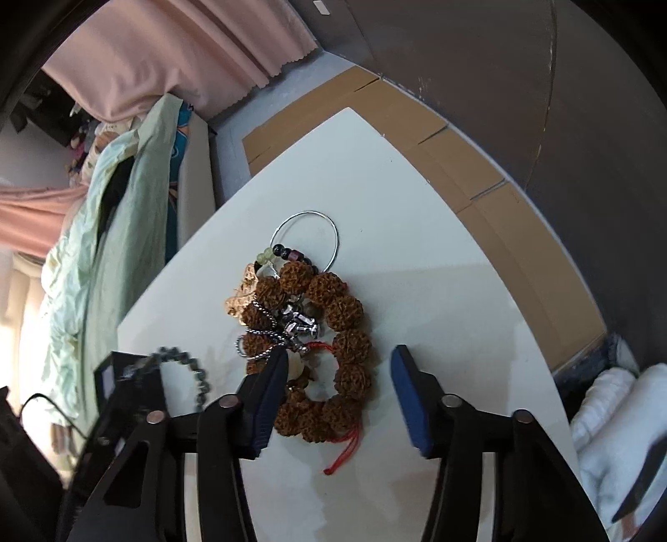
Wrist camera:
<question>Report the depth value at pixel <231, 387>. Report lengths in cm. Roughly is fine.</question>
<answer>17 cm</answer>
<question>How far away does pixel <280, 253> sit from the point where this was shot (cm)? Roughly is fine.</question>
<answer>16 cm</answer>
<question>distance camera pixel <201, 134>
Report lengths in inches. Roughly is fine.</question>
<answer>39 in</answer>
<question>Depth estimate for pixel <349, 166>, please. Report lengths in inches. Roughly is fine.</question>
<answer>6 in</answer>
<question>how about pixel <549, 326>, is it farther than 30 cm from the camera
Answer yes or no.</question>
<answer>yes</answer>
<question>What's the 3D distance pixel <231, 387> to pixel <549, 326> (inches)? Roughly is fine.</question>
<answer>23 in</answer>
